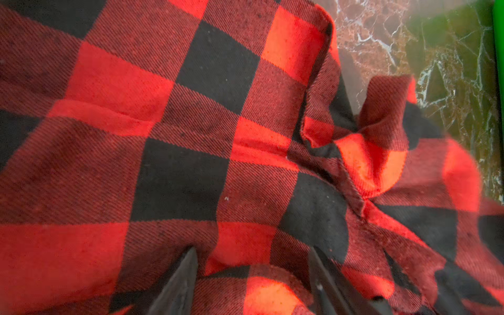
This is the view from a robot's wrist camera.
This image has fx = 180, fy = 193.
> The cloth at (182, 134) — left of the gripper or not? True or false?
True
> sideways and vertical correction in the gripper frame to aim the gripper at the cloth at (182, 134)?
Go 0.032 m left and 0.058 m up.
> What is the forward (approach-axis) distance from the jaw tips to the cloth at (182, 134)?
Around 0.021 m to go.
